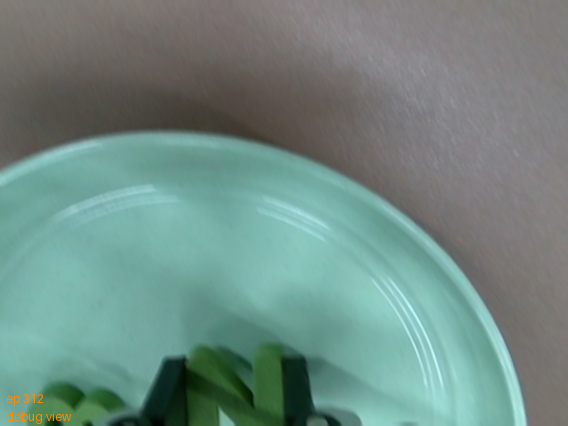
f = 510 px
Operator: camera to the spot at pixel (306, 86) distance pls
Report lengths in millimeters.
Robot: 149 mm
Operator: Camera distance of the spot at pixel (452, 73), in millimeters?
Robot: 147 mm
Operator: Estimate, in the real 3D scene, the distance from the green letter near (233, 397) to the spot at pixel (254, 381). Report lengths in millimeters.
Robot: 8 mm
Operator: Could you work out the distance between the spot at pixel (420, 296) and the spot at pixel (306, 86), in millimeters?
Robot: 71 mm
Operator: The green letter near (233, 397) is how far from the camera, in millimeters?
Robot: 149 mm
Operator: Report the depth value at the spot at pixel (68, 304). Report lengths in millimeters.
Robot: 162 mm
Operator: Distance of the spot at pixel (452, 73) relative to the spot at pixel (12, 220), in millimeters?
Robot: 136 mm
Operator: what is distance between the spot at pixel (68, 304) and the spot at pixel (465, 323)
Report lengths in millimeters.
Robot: 123 mm
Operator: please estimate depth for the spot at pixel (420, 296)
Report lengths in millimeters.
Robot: 151 mm
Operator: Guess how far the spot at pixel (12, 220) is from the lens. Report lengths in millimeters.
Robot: 145 mm
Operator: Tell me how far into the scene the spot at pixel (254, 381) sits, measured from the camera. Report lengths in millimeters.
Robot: 150 mm
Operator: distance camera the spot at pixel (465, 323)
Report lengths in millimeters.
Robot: 144 mm
